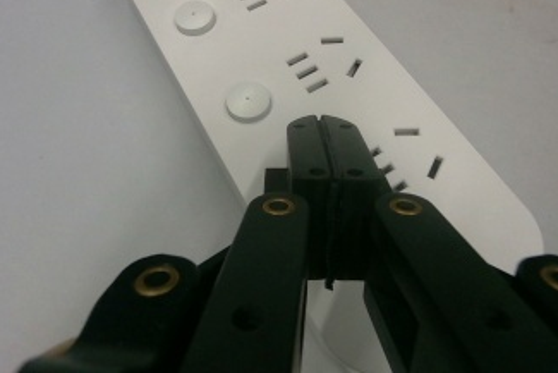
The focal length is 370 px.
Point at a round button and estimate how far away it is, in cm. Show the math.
Pixel: (249, 102)
Endpoints: (225, 102), (270, 102)
Apparent size = 270 - 225 = 45 px
True size ≈ 1.4 cm
Distance from the camera = focal length · true size / apparent size = 370 · 1.4 / 45 = 11.5 cm
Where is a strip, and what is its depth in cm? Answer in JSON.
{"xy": [272, 55], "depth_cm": 12.7}
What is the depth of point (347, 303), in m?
0.09
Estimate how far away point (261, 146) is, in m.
0.11
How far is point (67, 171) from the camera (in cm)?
14.7
